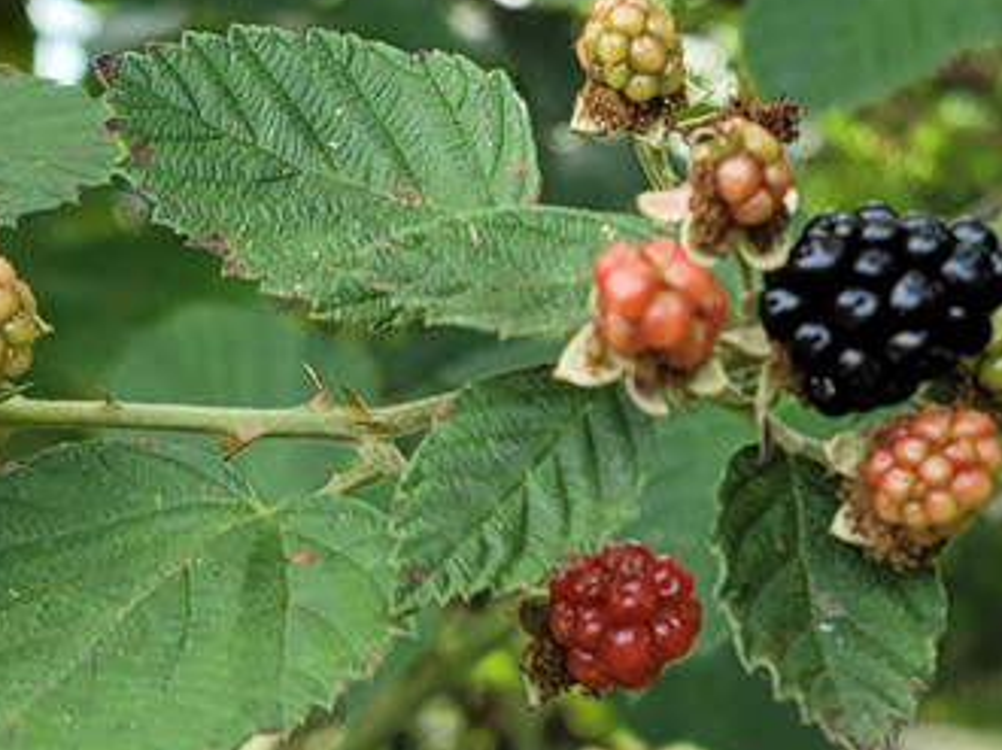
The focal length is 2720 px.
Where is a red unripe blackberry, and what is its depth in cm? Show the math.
Pixel: (924, 481)
Endpoints: (866, 548), (988, 414)
Apparent span = sqrt((988 - 866)**2 + (548 - 414)**2) = 181 px
True span ~ 1.6 cm
Depth = focal length * true span / apparent span = 2720 * 1.6 / 181 = 24.0 cm
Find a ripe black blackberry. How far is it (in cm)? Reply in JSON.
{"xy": [885, 305], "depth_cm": 24.0}
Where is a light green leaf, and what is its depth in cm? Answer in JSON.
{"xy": [62, 660], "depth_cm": 24.6}
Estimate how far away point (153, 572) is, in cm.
25.3
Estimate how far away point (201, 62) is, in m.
0.265
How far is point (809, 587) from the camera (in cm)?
24.8
